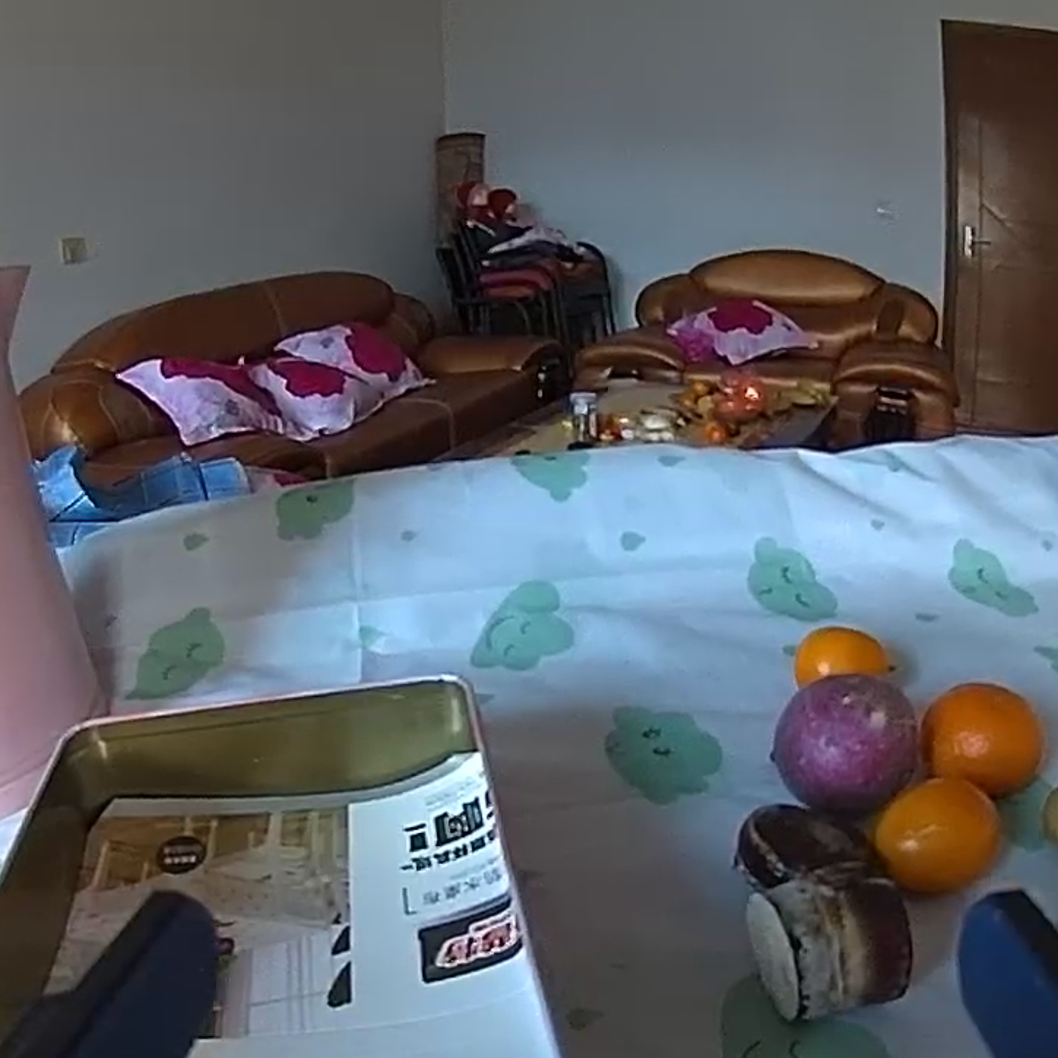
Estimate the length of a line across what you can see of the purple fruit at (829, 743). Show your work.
Physical size ≈ 4.8 cm
Opposite edges: (773, 743), (916, 743)
Size in pixels = 916 − 773 = 143 px
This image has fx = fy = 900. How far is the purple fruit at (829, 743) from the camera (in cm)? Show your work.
Depth = focal length × physical size / size in pixels = 900 × 4.8 / 143 = 30.2 cm
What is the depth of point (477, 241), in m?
3.982
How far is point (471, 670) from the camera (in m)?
0.411
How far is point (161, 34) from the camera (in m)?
2.412
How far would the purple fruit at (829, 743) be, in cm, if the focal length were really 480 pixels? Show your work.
Depth = focal length × physical size / size in pixels = 480 × 4.8 / 143 = 16.1 cm
